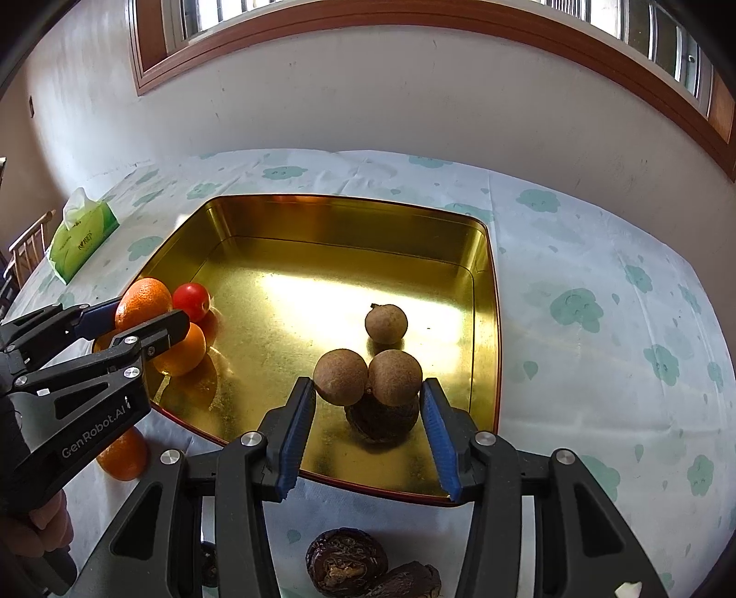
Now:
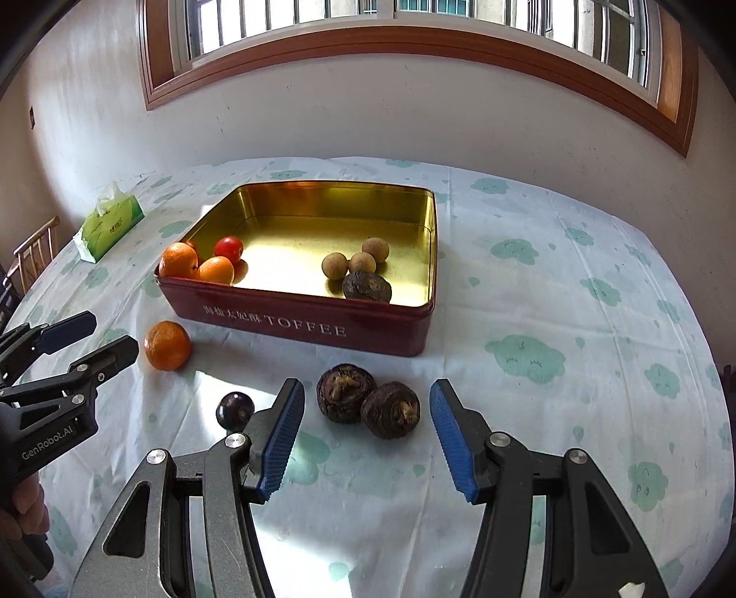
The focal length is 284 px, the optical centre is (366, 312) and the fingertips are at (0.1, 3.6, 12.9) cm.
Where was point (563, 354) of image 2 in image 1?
[619, 473]
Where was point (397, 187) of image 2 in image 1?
[431, 212]
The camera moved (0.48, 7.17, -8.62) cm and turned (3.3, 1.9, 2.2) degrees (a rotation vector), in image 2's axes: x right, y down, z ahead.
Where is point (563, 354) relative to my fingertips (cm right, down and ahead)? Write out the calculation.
Same point in image 1: (619, 473)
Lens distortion: too large to triangulate
Estimated depth ≈ 19.4 cm
Right of the camera ≈ 16.4 cm
Down from the camera ≈ 3.5 cm
Offset = (right, down, depth) - fingertips = (16.4, 3.5, 19.4) - (0.1, 3.6, 12.9) = (16.3, -0.1, 6.5) cm
If I closed now, would that point be between the fingertips? no
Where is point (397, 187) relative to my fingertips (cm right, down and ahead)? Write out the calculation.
Same point in image 1: (431, 212)
Lens distortion: too large to triangulate
Estimated depth ≈ 28.1 cm
Right of the camera ≈ 3.3 cm
Down from the camera ≈ -13.3 cm
Offset = (right, down, depth) - fingertips = (3.3, -13.3, 28.1) - (0.1, 3.6, 12.9) = (3.2, -16.9, 15.2) cm
If I closed now, would that point be between the fingertips? no
